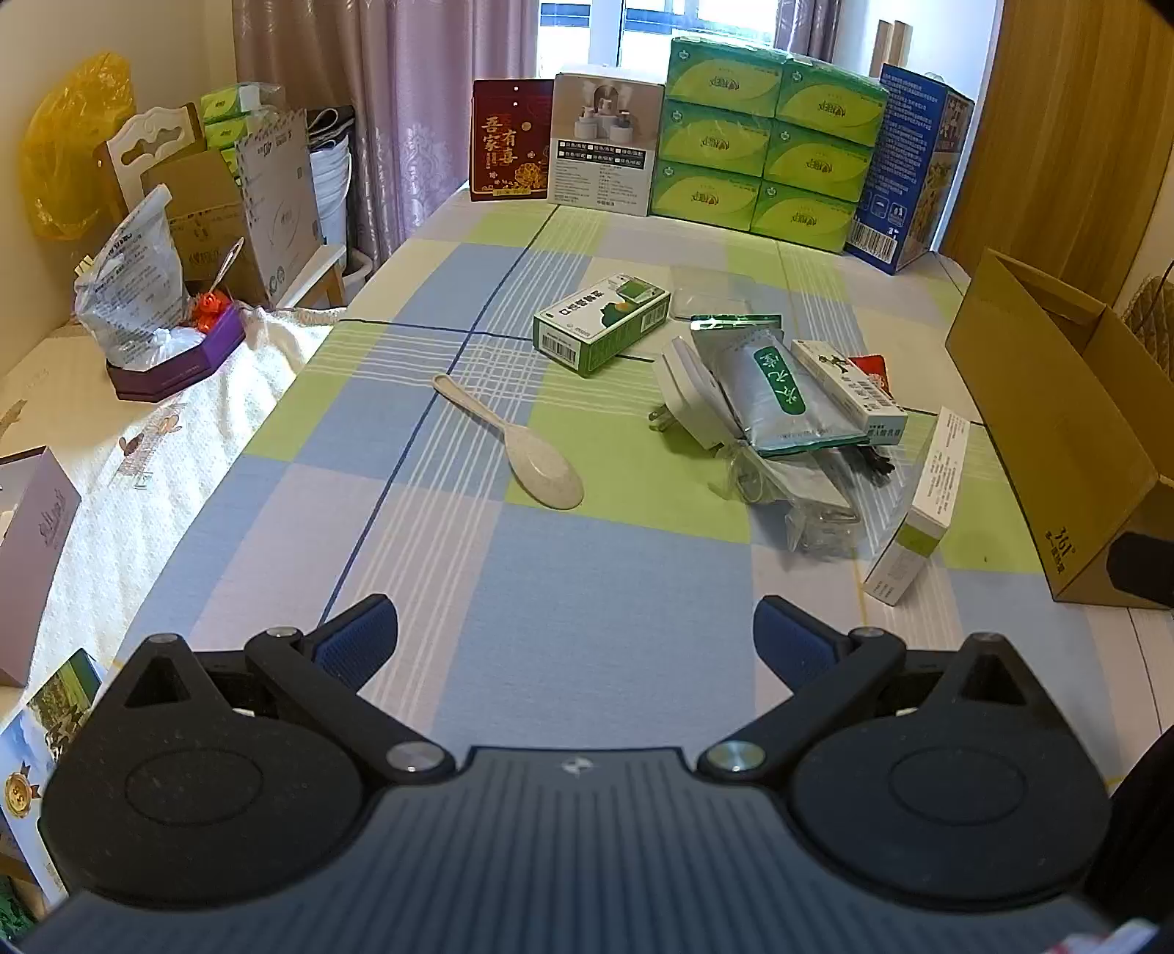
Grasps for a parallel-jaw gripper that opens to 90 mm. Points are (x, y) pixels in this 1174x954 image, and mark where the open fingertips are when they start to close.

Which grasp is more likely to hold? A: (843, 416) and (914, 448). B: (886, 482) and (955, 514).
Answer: B

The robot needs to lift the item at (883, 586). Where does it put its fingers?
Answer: [[884, 459], [961, 531]]

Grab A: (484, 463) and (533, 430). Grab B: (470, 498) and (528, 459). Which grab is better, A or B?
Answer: A

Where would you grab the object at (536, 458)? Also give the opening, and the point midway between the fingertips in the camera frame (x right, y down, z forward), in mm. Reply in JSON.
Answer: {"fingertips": [[493, 473], [554, 440]], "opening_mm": 47, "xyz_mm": [-33, -8, 341]}

